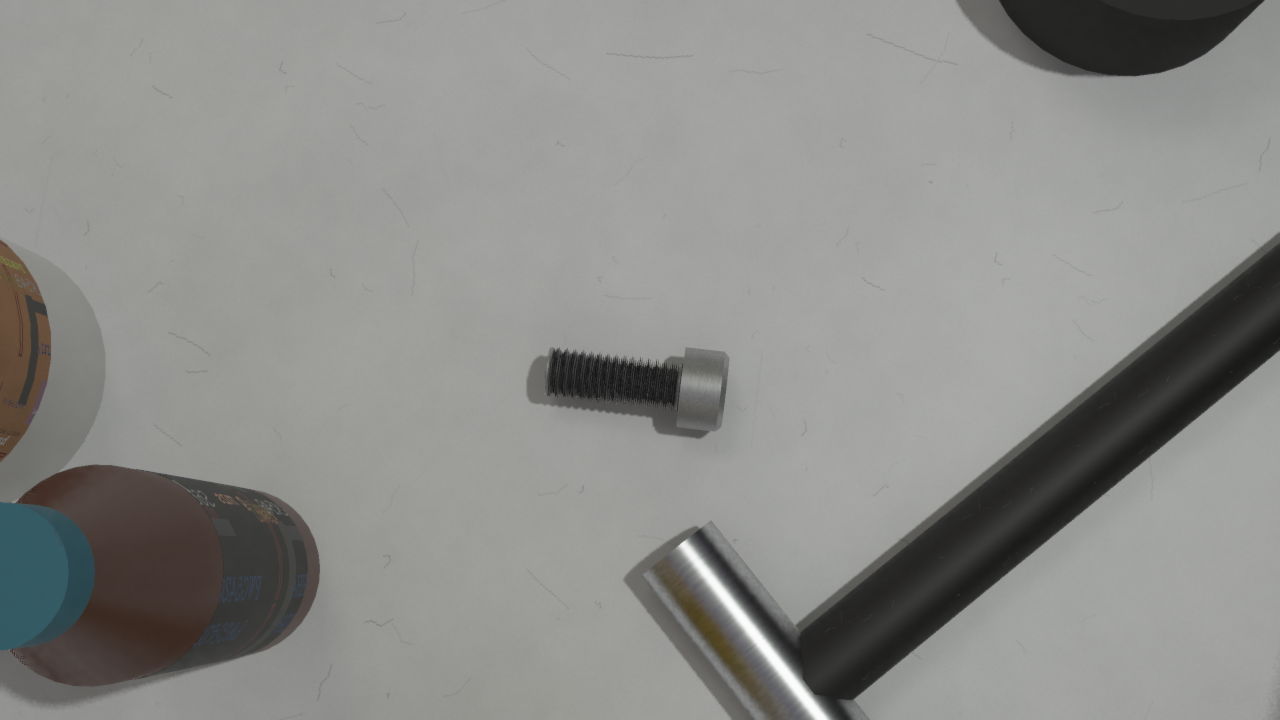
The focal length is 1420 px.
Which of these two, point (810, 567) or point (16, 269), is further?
point (810, 567)

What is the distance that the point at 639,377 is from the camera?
16.96 inches

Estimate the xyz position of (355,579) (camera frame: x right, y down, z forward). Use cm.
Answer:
(-8.9, 6.9, 44.4)

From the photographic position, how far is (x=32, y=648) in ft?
1.016

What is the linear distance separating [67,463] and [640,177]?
8.04 inches

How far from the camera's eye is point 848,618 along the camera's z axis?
1.362ft

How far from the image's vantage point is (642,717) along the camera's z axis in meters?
0.435

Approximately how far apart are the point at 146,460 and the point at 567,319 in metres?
0.141

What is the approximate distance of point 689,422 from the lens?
43.0 centimetres

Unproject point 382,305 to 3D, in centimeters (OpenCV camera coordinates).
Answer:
(-8.3, -1.8, 45.6)

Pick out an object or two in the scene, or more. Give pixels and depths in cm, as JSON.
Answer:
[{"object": "bolt", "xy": [647, 383], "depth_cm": 43.1}]

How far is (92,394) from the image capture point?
44.7 centimetres

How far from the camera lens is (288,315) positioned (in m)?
0.456

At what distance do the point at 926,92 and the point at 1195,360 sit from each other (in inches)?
4.71

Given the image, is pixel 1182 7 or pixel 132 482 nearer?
pixel 132 482

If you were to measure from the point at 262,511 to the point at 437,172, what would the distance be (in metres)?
0.126

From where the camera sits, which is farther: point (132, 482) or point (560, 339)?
point (560, 339)

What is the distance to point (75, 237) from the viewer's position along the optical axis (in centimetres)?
46.2
